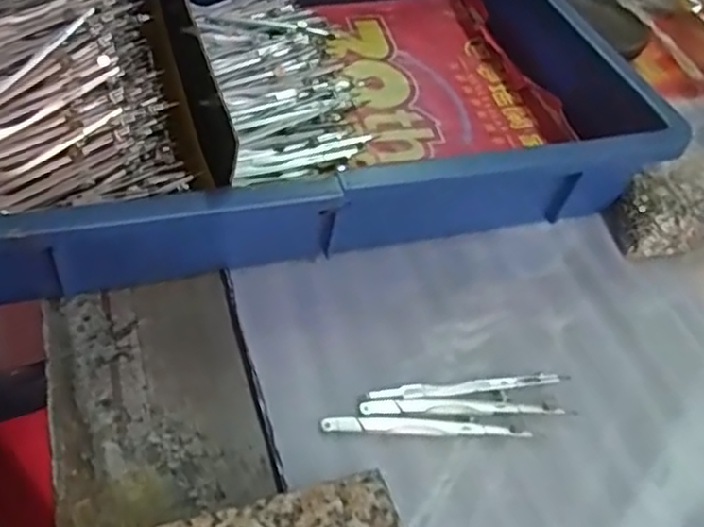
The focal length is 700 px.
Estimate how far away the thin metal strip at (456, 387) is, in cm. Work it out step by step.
Edge pixels: (366, 396), (568, 378)
Actual size ~ 10.4 cm
Apparent size = sqrt((568 - 366)**2 + (396 - 378)**2) = 203 px
Depth = focal length * actual size / apparent size = 700 * 10.4 / 203 = 35.9 cm
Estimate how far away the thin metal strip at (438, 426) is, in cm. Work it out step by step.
Edge pixels: (319, 422), (531, 433)
Actual size ~ 10.4 cm
Apparent size = sqrt((531 - 319)**2 + (433 - 422)**2) = 212 px
Depth = focal length * actual size / apparent size = 700 * 10.4 / 212 = 34.3 cm
